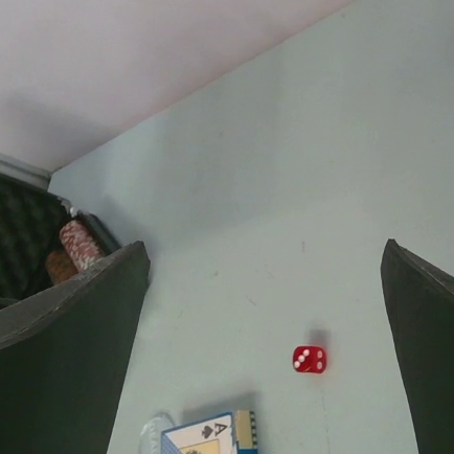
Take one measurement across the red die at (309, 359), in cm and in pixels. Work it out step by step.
Physical size ≈ 2.3 cm
Opposite edges: (293, 359), (326, 359)
Size in the image = 326 - 293 = 33 px
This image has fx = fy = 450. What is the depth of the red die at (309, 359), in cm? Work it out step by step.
Depth = focal length × physical size / size in the image = 450 × 2.3 / 33 = 31.4 cm
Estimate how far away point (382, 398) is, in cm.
27.9
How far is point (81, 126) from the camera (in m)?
0.71
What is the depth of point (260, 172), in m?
0.44
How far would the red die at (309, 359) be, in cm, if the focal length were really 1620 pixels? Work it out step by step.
Depth = focal length × physical size / size in the image = 1620 × 2.3 / 33 = 112.9 cm
